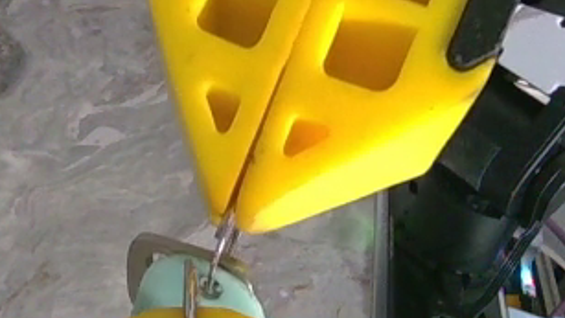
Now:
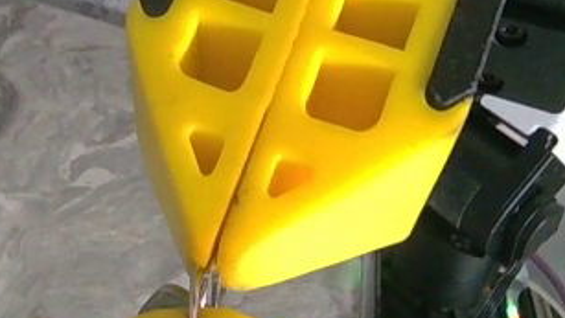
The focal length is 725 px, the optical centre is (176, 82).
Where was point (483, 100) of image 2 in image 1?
[505, 60]
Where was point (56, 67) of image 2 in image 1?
[64, 27]
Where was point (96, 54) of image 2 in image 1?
[105, 15]
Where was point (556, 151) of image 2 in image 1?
out of view
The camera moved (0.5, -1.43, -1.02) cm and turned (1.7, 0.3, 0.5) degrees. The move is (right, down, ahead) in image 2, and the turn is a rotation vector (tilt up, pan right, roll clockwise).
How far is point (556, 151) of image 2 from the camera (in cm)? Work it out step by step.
Match in image 1: out of view, so can't triangulate
Depth ≈ 40.4 cm
